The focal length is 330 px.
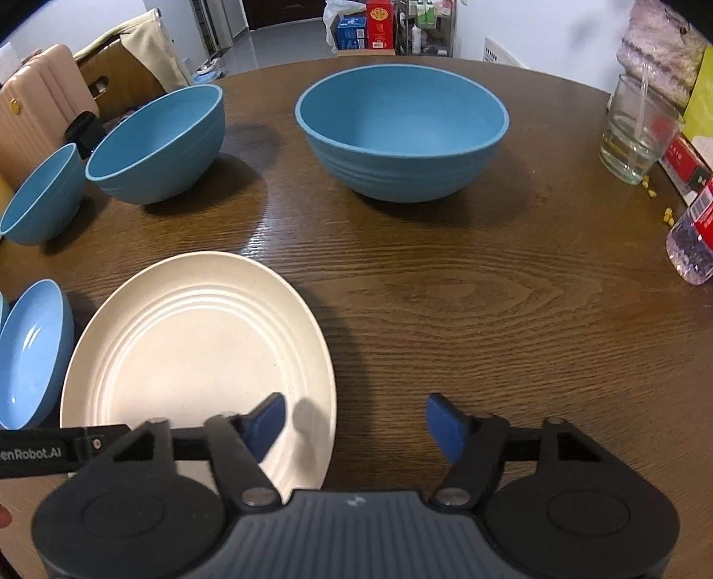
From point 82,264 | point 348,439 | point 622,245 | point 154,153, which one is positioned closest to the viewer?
point 348,439

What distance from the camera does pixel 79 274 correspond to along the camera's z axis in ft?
0.79

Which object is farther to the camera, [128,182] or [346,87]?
[346,87]

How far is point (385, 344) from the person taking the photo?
190 millimetres

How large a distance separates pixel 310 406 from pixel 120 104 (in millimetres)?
823

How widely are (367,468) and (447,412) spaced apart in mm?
73

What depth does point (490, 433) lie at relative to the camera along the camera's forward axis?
0.08 metres

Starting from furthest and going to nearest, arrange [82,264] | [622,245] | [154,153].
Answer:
[82,264]
[622,245]
[154,153]

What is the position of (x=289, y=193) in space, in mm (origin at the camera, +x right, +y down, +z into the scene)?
(-55, -103, 251)

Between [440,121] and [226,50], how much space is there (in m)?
3.93

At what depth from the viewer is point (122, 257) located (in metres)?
0.24

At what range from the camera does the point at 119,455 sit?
6.6 cm

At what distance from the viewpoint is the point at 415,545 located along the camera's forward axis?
43 millimetres

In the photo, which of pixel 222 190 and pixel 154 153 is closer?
pixel 154 153

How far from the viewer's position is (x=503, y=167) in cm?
25.3

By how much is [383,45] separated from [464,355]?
1745 millimetres

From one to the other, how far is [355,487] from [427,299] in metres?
0.12

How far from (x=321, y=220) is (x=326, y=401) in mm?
138

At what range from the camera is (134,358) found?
0.19 m

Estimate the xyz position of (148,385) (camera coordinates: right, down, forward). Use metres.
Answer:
(-0.136, 0.042, 0.182)

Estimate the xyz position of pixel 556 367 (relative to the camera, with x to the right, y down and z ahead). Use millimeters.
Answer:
(121, 28, 175)

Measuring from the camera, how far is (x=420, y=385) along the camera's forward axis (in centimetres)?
17.8

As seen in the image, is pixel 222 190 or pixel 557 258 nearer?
pixel 557 258
